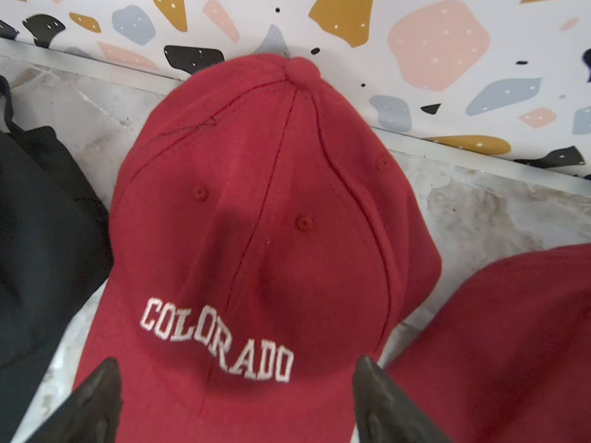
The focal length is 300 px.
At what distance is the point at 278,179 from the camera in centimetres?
12.6

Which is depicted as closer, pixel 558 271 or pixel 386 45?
pixel 558 271

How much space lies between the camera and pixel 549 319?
0.163 m

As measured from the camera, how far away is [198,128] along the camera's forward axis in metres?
0.130

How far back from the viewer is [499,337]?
0.559 feet

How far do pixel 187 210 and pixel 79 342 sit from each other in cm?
12.3

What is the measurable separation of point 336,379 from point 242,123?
0.363ft

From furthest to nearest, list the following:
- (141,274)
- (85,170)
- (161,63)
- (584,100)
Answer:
(161,63), (584,100), (85,170), (141,274)

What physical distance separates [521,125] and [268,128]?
210mm

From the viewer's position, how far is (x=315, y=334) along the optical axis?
0.132 meters

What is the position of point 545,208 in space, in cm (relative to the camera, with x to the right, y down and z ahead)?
(17.2, -1.0, 24.9)

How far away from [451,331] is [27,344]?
0.232 m

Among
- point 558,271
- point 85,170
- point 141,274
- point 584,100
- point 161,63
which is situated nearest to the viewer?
point 141,274

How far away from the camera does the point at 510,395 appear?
0.511 ft

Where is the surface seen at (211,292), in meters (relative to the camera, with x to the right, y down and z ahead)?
(-0.035, 0.027, 0.121)

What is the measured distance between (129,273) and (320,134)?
0.342 feet

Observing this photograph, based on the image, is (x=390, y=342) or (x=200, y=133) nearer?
(x=200, y=133)

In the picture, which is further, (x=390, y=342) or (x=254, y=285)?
(x=390, y=342)

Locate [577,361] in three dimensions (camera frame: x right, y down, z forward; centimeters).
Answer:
(11.0, 5.2, 14.8)

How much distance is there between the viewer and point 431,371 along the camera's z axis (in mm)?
178

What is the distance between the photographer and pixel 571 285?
0.169 meters

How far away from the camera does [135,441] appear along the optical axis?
144 mm

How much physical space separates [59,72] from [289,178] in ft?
0.807
